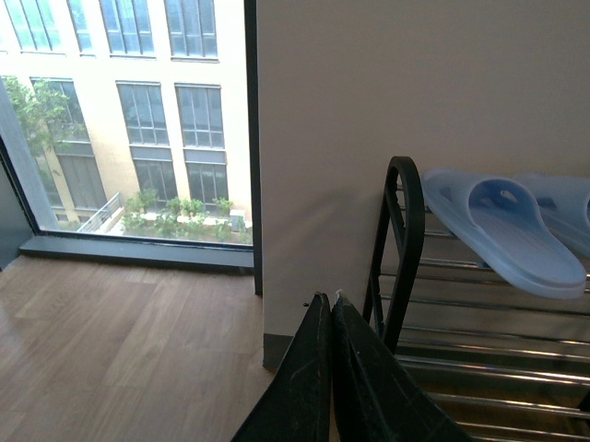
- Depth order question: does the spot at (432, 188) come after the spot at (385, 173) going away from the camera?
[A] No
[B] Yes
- A
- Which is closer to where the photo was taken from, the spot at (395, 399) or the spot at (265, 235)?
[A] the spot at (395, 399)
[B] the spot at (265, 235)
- A
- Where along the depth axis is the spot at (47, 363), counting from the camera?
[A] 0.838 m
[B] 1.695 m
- A
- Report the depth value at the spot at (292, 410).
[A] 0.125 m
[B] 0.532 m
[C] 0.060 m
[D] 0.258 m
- C
